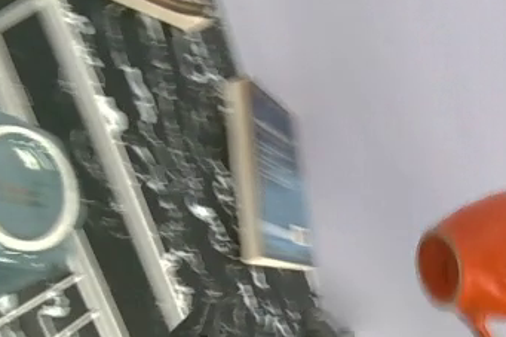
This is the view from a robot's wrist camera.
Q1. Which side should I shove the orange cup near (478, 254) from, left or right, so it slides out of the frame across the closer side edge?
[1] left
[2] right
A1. 1

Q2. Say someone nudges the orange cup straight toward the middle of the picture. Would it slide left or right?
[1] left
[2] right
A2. 1

